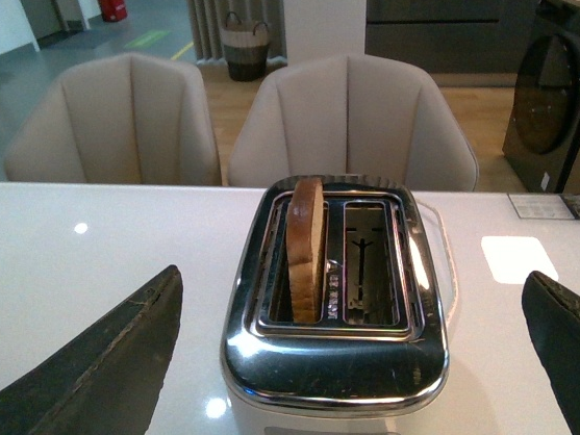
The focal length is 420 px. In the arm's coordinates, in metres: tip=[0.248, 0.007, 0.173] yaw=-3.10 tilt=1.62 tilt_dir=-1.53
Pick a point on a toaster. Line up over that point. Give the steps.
Toaster: pixel (338, 352)
Going straight down, the gripper lands: below the picture
Gap right in the picture ≈ 0.000 m
Gap up in the picture ≈ 0.107 m
Picture right, in the arm's axes = (cos(yaw), sin(yaw)) = (cos(-3.10), sin(-3.10)) = (-0.999, -0.042)
Picture up, in the arm's axes = (-sin(yaw), cos(yaw)) = (0.042, -0.999)
Move = gap right × picture right + gap up × picture up = 0.000 × (-0.999, -0.042) + 0.107 × (0.042, -0.999) = (0.004, -0.107) m
New position = tip + move = (0.248, 0.007) + (0.004, -0.107) = (0.252, -0.100) m
Length of the move = √(0.004² + (-0.107)²) = 0.107 m
Lined up before moving (within 0.02 m)? 0.107 ≥ 0.02, so no
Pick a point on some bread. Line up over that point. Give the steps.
Bread: pixel (306, 246)
Going straight down, the gripper lands: below the picture
Gap right in the picture ≈ -0.019 m
Gap up in the picture ≈ 0.167 m
Picture right, in the arm's axes = (cos(yaw), sin(yaw)) = (cos(-3.10), sin(-3.10)) = (-0.999, -0.042)
Picture up, in the arm's axes = (-sin(yaw), cos(yaw)) = (0.042, -0.999)
Move = gap right × picture right + gap up × picture up = -0.019 × (-0.999, -0.042) + 0.167 × (0.042, -0.999) = (0.026, -0.166) m
New position = tip + move = (0.248, 0.007) + (0.026, -0.166) = (0.274, -0.159) m
Length of the move = √(0.026² + (-0.166)²) = 0.168 m
Lined up before moving (within 0.02 m)? 0.168 ≥ 0.02, so no
